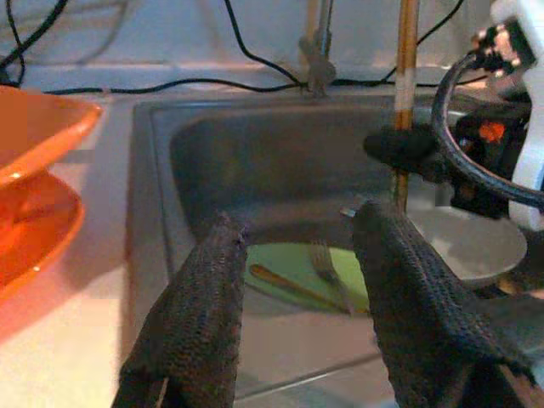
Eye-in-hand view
I need to know: is the white dish at <476, 242> nearer the camera than pixel <126, 292> is? Yes or no? No.
I need to know: is pixel <389, 215> nearer the camera than the green plate at <297, 268> is? Yes or no? Yes.
I need to know: is pixel <337, 289> nearer the camera than pixel <535, 144> is? Yes or no? No.
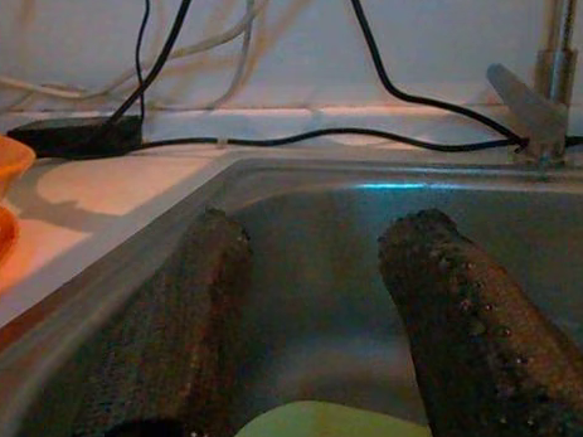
I need to know: is pixel <247, 271> nearer the camera than pixel <24, 209> is? Yes or no? Yes.
I need to know: is pixel <188, 68> nearer the camera than pixel <495, 271> is? Yes or no? No.
I need to know: is pixel <411, 195> nearer the camera than pixel <4, 231> is? Yes or no? No.
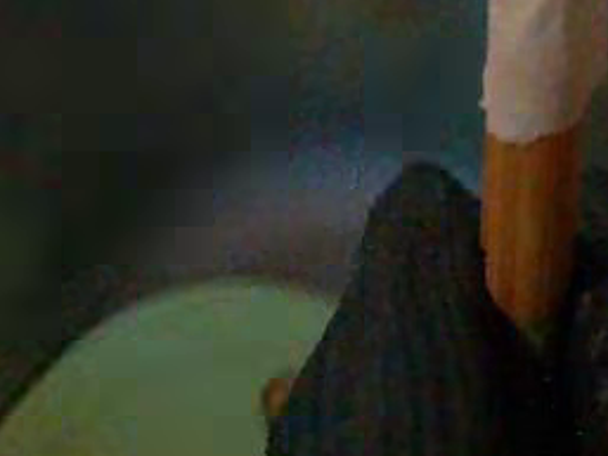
I need to know: is pixel <211, 112> nearer the camera than pixel <599, 199> is? Yes or no? No.
I need to know: is pixel <337, 100> nearer the camera than pixel <592, 64> is? Yes or no? No.
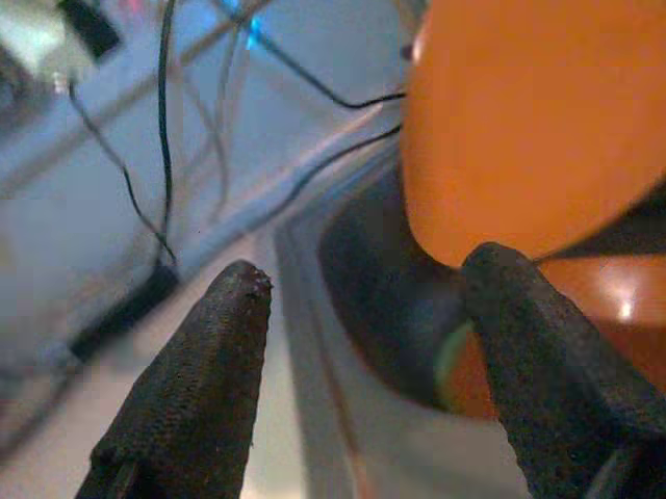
I need to know: is pixel <330, 121> nearer the camera than pixel <421, 465> is? Yes or no? No.
I need to know: is pixel <496, 316> nearer the camera than pixel <223, 180> is? Yes or no? Yes.
